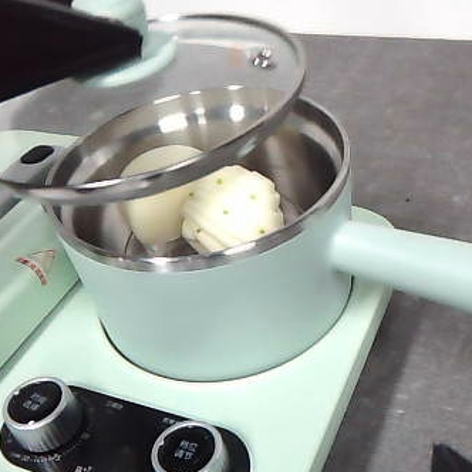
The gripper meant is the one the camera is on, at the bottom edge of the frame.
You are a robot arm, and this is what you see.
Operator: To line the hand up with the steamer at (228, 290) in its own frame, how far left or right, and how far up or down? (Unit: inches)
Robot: left: 1.0 inches / down: 0.9 inches
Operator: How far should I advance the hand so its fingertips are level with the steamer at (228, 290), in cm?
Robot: 17.4 centimetres
